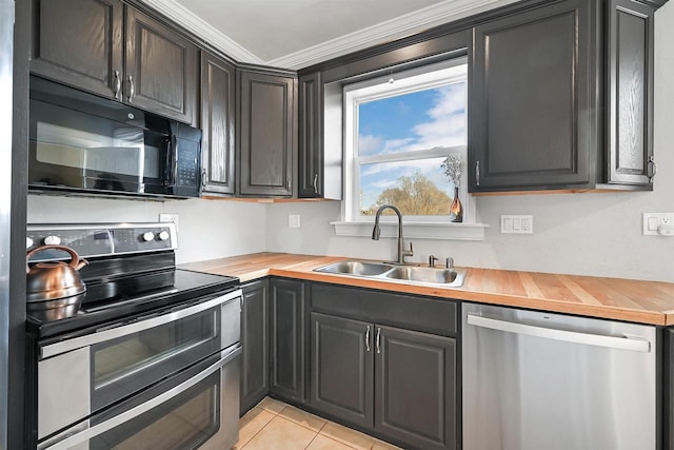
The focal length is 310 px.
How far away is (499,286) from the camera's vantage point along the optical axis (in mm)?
1438

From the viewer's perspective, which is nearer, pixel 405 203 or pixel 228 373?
pixel 228 373

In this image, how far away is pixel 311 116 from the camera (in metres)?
2.17

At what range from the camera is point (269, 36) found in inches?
91.0

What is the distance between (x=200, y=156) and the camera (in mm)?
1743

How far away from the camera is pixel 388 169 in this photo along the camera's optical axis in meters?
2.34

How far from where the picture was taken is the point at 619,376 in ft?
3.65

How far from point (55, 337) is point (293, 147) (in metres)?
1.66

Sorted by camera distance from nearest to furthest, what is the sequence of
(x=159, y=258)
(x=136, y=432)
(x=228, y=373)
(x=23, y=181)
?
(x=23, y=181) → (x=136, y=432) → (x=228, y=373) → (x=159, y=258)

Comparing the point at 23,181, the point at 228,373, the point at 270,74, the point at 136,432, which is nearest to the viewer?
the point at 23,181

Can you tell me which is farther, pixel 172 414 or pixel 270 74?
pixel 270 74

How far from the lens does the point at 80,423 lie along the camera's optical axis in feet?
3.18

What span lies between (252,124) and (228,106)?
187 millimetres

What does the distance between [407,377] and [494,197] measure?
3.87 feet

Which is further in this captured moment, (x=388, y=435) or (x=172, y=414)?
(x=388, y=435)

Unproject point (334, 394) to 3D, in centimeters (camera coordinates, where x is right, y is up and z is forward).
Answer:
(-1, -96, 173)

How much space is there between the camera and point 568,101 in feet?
4.67

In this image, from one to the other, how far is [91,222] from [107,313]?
80cm

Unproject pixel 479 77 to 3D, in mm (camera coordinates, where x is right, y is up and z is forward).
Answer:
(755, 780, 1615)

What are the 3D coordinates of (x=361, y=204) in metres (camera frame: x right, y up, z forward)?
(0.20, 0.16, 2.43)

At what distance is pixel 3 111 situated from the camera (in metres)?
0.77

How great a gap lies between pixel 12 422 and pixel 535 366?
1.77m

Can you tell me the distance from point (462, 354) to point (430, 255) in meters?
0.78
